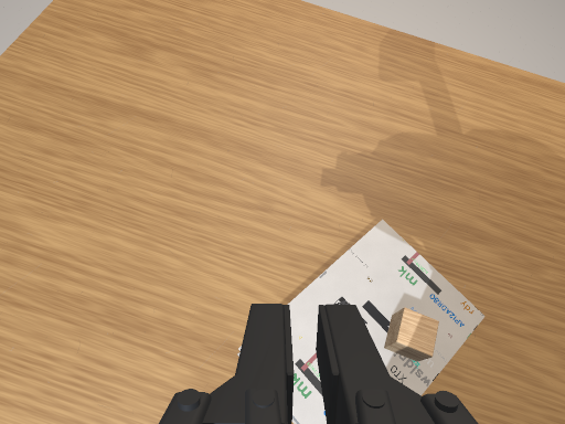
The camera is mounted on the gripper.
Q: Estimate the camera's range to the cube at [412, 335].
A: 355mm.
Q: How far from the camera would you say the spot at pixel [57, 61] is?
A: 535mm.
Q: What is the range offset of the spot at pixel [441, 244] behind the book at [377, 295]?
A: 77mm.
